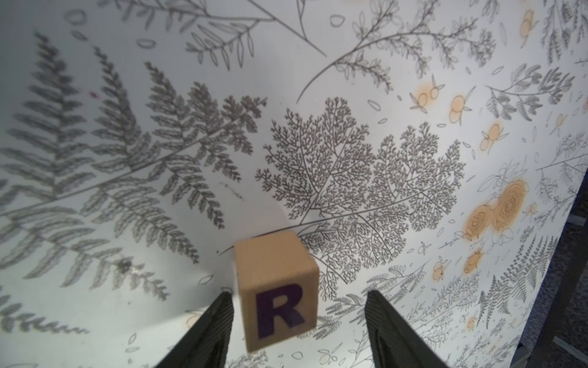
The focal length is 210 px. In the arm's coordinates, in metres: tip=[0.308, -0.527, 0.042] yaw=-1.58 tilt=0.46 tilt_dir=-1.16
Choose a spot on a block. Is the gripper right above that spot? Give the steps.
Block: pixel (276, 265)
Spot straight below the gripper: (296, 299)
Gap right in the image ≈ -0.011 m
Gap up in the image ≈ 0.024 m
Image right, in the arm's axes = (cos(yaw), sin(yaw)) = (cos(-1.58), sin(-1.58)) = (-0.009, -1.000)
Image up, in the arm's axes = (-sin(yaw), cos(yaw)) = (1.000, -0.009)
Move = gap right × image right + gap up × image up = -0.011 × (-0.009, -1.000) + 0.024 × (1.000, -0.009) = (0.024, 0.011) m
Goal = tip + move = (0.308, -0.527) + (0.024, 0.011) = (0.332, -0.516) m
Length of the move = √(0.024² + 0.011²) = 0.026 m
Lined up (within 0.02 m)? 0.026 ≥ 0.02, so no
